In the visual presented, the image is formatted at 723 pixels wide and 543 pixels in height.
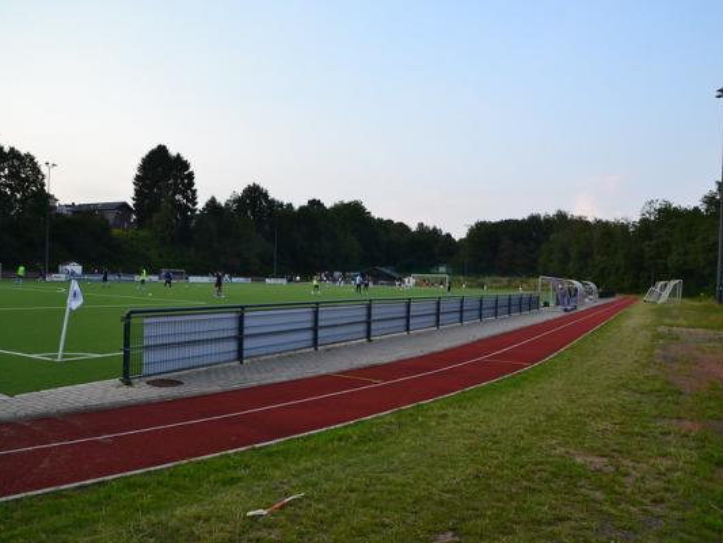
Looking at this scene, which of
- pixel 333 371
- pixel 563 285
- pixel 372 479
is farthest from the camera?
pixel 563 285

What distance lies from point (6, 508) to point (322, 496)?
2477 mm

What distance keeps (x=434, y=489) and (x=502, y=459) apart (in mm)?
1151

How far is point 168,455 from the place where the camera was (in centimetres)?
641

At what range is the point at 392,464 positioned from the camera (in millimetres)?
5806

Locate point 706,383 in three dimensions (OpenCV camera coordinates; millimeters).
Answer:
(6351, 2065, 10850)

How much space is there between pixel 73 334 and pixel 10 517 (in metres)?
13.1

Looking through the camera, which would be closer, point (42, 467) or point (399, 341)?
point (42, 467)

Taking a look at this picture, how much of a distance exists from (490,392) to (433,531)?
609 cm

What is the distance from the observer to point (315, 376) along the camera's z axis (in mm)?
11587

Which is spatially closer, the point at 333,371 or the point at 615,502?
the point at 615,502

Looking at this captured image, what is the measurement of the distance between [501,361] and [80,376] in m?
9.24

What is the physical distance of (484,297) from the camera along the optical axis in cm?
2759

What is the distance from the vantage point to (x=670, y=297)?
54.5 m

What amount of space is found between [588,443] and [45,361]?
10262 mm

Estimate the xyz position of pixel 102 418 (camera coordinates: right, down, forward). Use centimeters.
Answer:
(-339, 193, 790)

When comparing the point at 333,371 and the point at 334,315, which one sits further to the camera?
the point at 334,315

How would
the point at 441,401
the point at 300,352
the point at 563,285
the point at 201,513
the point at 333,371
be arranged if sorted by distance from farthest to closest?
the point at 563,285
the point at 300,352
the point at 333,371
the point at 441,401
the point at 201,513

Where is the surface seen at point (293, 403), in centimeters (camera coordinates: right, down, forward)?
(-103, 202, 914)

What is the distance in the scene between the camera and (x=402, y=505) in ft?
15.6

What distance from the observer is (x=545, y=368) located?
520 inches

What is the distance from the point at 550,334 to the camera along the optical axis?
71.7 feet

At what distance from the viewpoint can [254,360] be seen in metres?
13.2
